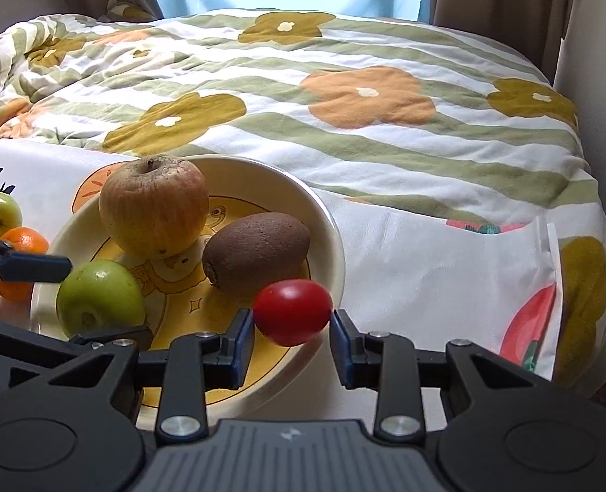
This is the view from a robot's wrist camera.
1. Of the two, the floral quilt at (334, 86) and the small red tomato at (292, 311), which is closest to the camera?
The small red tomato.
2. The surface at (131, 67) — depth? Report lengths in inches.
About 35.7in.
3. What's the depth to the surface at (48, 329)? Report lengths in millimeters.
About 185mm.
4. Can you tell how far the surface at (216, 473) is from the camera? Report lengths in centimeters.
About 4.7cm.
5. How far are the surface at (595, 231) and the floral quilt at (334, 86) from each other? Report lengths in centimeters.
About 57.3cm.
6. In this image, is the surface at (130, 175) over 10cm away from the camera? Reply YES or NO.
YES.
